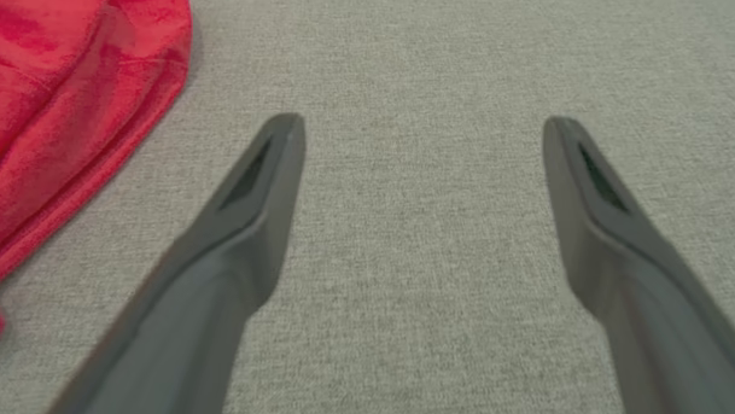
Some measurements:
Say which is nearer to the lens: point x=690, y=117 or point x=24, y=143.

point x=24, y=143

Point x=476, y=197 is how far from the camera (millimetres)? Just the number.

241

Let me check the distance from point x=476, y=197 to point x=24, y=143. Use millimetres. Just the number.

170

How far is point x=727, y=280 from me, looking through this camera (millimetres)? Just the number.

213

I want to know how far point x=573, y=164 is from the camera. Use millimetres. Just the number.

89

